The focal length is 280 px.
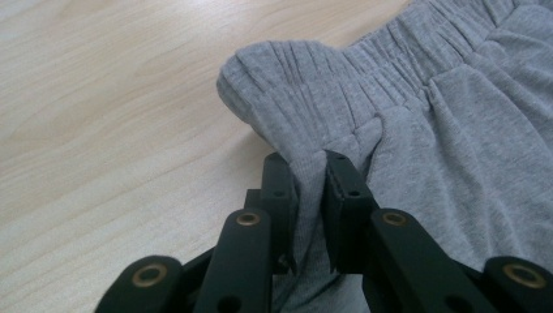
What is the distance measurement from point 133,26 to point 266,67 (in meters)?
0.109

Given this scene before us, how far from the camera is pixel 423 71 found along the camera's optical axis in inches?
6.80

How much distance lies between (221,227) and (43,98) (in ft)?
0.398

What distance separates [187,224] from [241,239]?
8.3cm

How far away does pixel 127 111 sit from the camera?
6.09 inches

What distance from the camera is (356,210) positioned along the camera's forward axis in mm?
77

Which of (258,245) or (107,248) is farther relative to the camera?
(107,248)

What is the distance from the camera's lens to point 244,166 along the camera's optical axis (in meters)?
0.150

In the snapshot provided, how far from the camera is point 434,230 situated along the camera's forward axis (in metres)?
0.131

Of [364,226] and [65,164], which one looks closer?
[364,226]

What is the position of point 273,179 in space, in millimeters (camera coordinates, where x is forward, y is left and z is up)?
(87, 1, -7)

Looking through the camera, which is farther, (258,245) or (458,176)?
(458,176)

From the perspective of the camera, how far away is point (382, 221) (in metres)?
0.071

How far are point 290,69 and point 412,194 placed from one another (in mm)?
85

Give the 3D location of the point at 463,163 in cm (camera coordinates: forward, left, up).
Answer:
(14.6, -9.7, -0.4)

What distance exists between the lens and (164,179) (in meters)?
0.144

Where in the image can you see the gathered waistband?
(307, 85)

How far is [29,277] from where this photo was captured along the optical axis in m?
0.124
